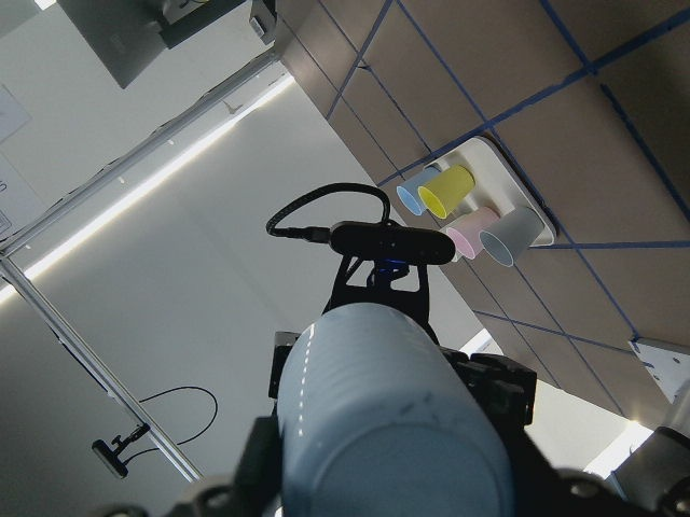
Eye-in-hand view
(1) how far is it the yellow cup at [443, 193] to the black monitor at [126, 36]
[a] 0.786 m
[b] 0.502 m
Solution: a
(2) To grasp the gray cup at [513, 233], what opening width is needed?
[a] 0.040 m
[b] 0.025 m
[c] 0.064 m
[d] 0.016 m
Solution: c
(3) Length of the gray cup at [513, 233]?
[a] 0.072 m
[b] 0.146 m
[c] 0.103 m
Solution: c
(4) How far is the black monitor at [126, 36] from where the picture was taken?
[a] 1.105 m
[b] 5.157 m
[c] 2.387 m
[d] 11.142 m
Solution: a
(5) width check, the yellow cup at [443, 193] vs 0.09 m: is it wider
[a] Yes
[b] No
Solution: b
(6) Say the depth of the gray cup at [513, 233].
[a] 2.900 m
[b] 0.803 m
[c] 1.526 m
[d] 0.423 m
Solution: b
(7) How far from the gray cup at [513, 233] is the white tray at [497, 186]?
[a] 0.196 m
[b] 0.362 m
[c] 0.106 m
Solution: c
